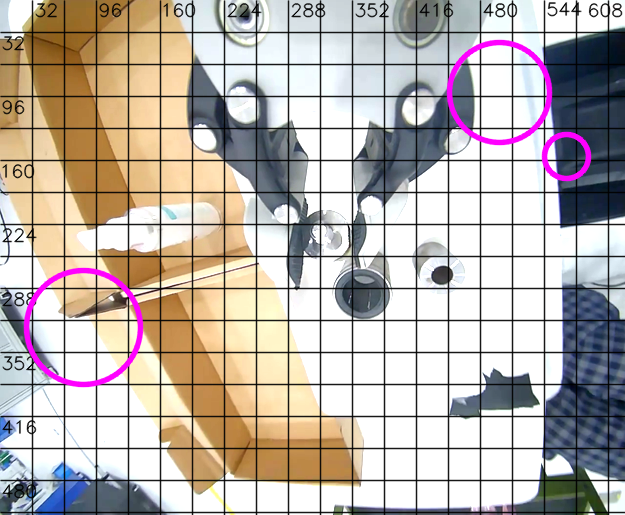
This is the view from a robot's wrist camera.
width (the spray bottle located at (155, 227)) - 40 millimetres.
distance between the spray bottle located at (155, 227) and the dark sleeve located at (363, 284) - 202 millimetres.
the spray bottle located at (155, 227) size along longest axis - 139 millimetres.
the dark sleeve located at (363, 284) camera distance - 241 millimetres.
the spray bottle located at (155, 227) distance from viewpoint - 196 millimetres.
